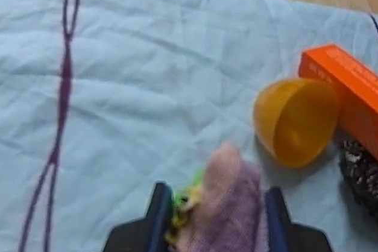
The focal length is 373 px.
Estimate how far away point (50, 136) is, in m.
0.167
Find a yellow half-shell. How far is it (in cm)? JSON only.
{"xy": [296, 123], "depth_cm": 16.2}
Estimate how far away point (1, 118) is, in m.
0.165
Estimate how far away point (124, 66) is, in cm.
19.1
